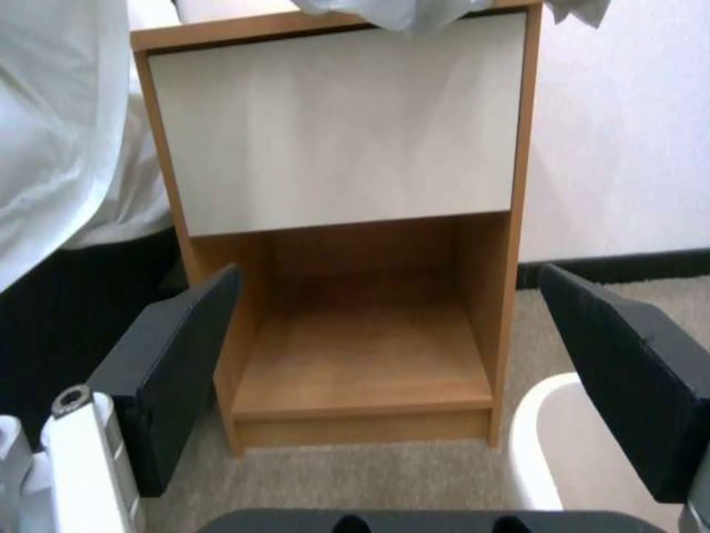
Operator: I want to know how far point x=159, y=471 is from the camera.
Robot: Its depth is about 7.9 centimeters.
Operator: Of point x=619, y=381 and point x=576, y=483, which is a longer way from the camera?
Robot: Point x=576, y=483 is more distant.
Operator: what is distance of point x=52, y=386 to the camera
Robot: Point x=52, y=386 sits about 35.3 centimeters away.
